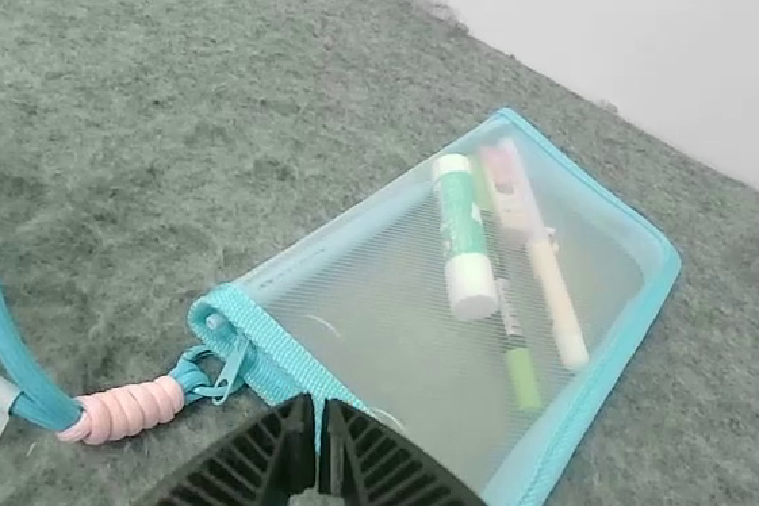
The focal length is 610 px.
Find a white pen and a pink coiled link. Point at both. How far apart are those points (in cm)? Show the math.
White pen: at (555, 299), depth ~ 31.4 cm
Pink coiled link: at (125, 409), depth ~ 20.2 cm
Gap in the image plane ~ 18.0 cm
Depth gap = 31.4 - 20.2 = 11.2 cm
Distance = sqrt(gap in the image plane**2 + depth gap**2) = sqrt(18.0**2 + 11.2**2) = 21.2 cm
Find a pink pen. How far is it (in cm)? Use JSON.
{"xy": [509, 186], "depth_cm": 35.9}
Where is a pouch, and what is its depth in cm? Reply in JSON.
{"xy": [367, 319], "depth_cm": 27.1}
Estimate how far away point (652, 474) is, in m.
0.265
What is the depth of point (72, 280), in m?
0.237
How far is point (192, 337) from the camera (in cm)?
23.7
